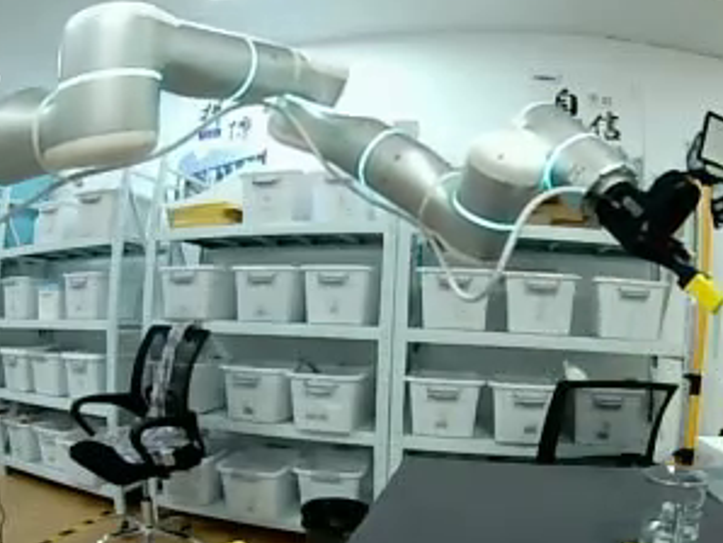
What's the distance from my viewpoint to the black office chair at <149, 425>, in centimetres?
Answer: It's 160.5 centimetres away.
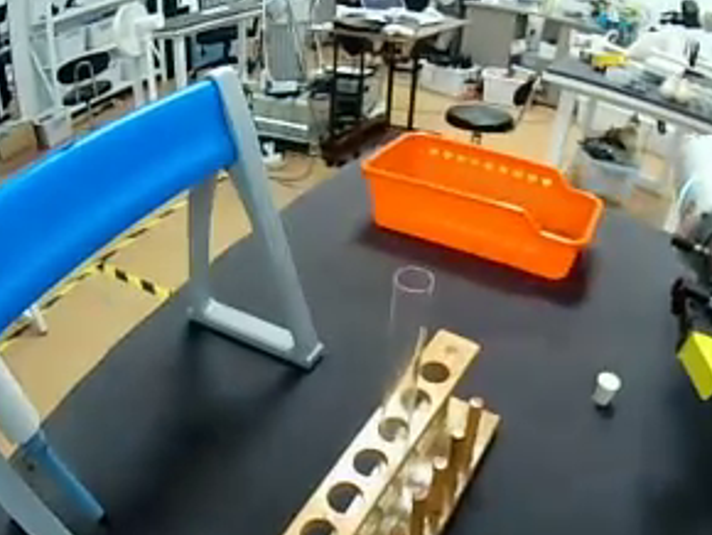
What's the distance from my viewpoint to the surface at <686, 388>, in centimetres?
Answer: It's 45.3 centimetres away.
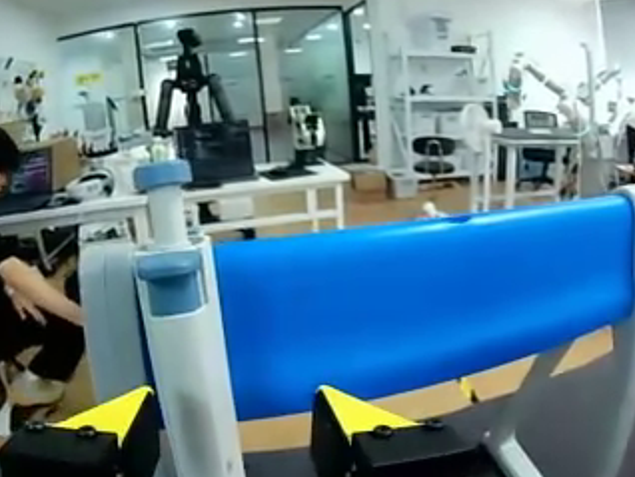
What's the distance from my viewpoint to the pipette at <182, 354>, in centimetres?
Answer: It's 11.6 centimetres away.
